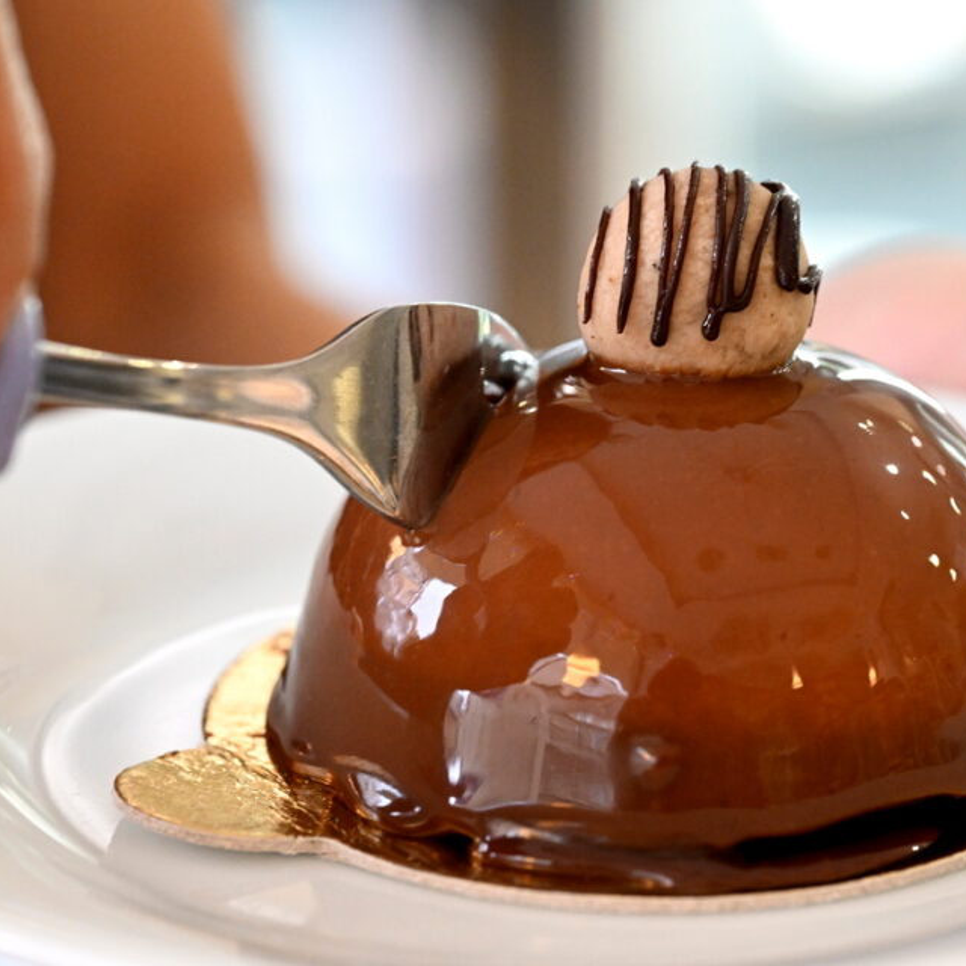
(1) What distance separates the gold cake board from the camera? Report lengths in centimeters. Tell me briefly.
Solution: Maybe 26.1 cm.
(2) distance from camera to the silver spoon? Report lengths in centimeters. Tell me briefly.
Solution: The silver spoon sits about 26.2 cm away.
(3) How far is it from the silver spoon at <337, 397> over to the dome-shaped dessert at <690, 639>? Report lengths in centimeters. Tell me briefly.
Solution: 4.1 cm
